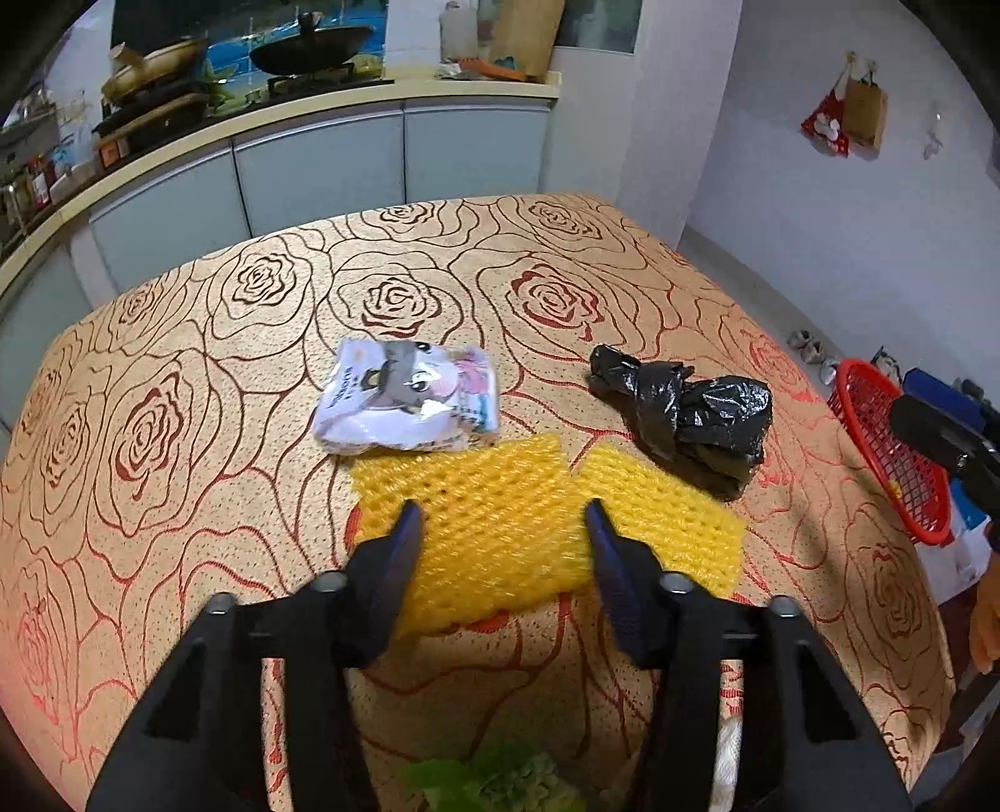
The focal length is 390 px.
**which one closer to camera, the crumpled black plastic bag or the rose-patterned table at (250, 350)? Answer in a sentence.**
From the camera's viewpoint, the closer of the crumpled black plastic bag and the rose-patterned table is the crumpled black plastic bag.

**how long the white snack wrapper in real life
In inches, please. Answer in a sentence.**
In real life, the white snack wrapper is about 2.7 inches long.

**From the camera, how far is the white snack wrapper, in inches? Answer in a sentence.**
From the look of it, the white snack wrapper is 5.3 inches from the camera.

